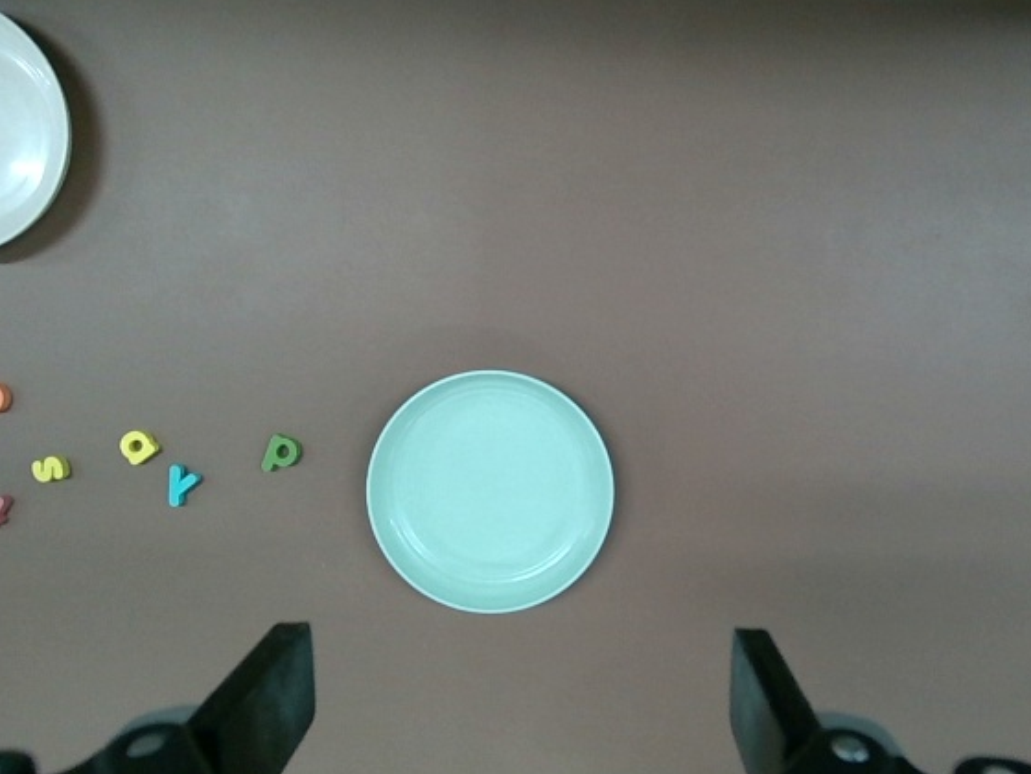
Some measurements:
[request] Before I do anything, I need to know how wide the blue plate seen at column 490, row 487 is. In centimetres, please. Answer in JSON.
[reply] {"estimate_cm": 19.9}
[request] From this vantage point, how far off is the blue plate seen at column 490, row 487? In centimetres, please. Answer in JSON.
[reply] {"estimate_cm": 59.5}
